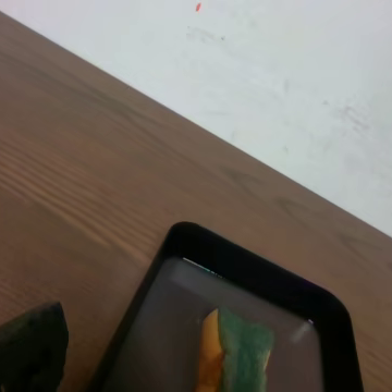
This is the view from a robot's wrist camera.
further back: the white wall at (343, 98) or the surface at (86, 228): The white wall at (343, 98)
the surface at (73, 108) depth from viewpoint: 494 mm
range to the surface at (208, 185): 482 mm
distance camera to the surface at (342, 57): 504 mm
